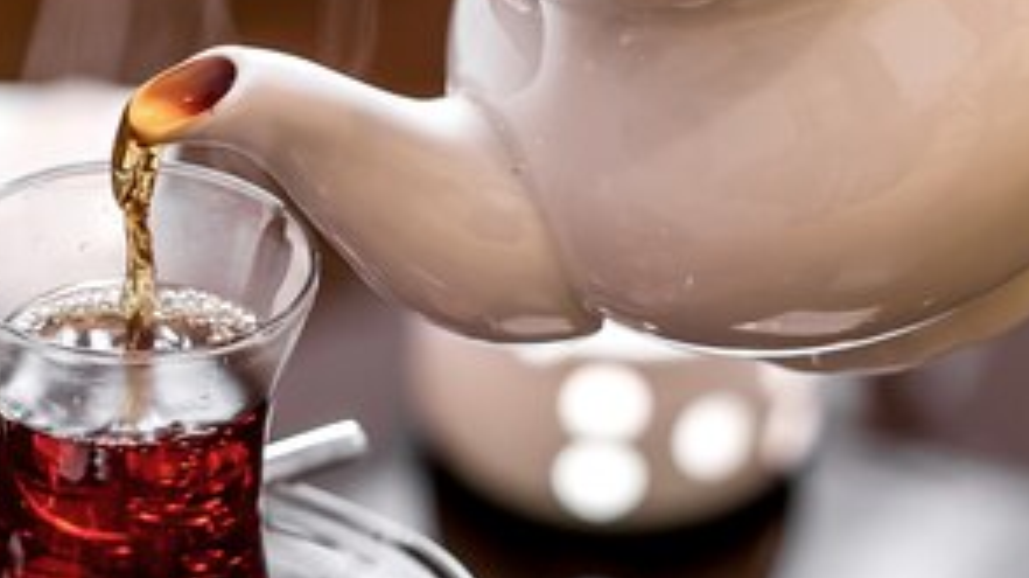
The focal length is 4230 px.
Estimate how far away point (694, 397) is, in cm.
97.7
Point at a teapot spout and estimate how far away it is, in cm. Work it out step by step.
Position in the image: (383, 187)
Opposite edges: (176, 64), (596, 320)
Span in the image = sqrt((596 - 176)^2 + (320 - 64)^2) = 492 px
True span: about 7.4 cm
Distance = focal length * true span / span in the image = 4230 * 7.4 / 492 = 63.6 cm
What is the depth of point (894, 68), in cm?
61.9
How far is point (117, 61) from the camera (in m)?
1.24
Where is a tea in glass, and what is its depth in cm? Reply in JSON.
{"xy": [127, 471], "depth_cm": 66.7}
